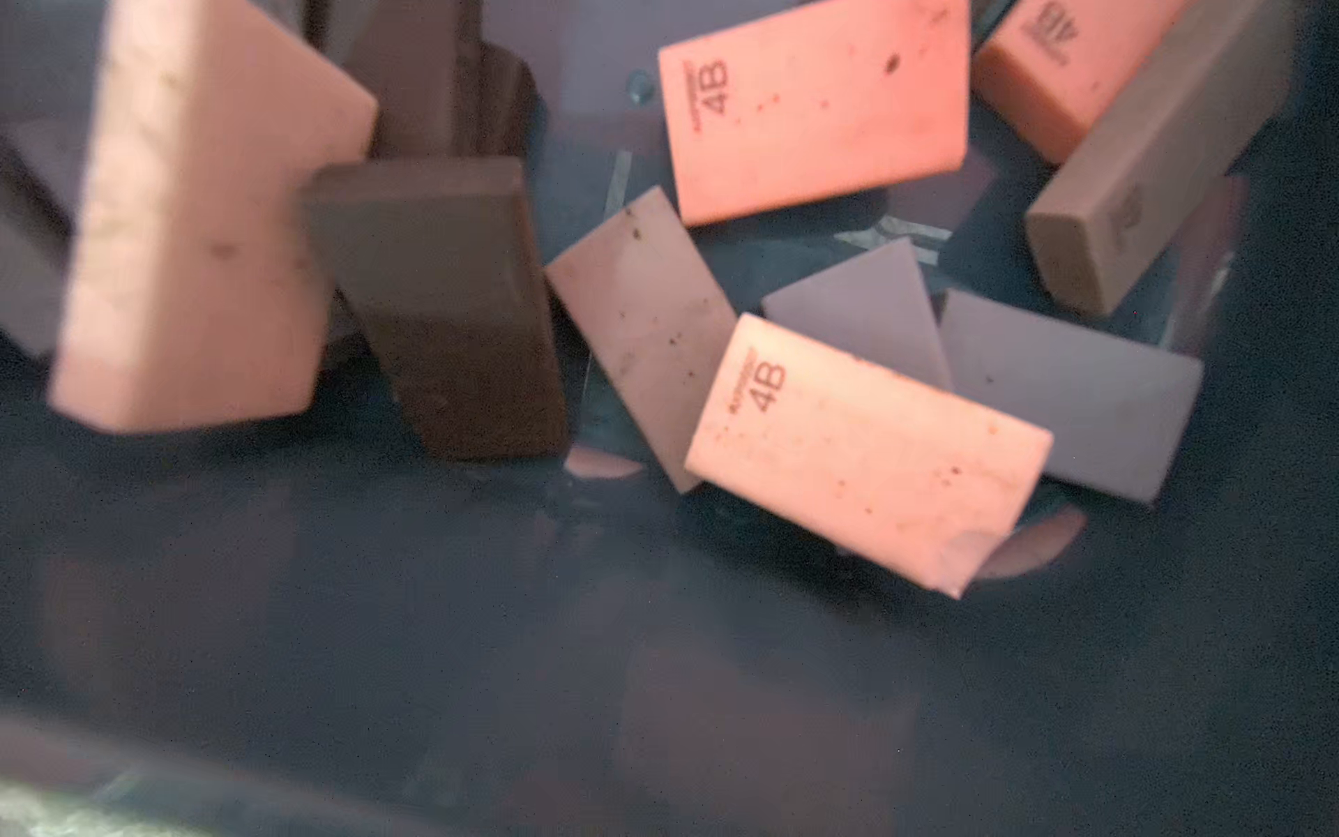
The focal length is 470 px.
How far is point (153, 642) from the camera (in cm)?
3.7
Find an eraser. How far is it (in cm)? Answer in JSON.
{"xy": [816, 102], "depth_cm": 7.3}
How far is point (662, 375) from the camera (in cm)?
8.2
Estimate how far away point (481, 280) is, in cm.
6.2
